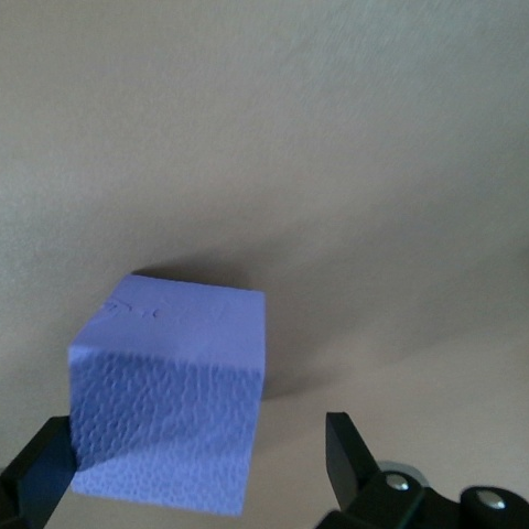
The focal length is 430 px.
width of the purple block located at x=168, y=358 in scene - 58 millimetres
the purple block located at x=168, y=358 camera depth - 128 millimetres
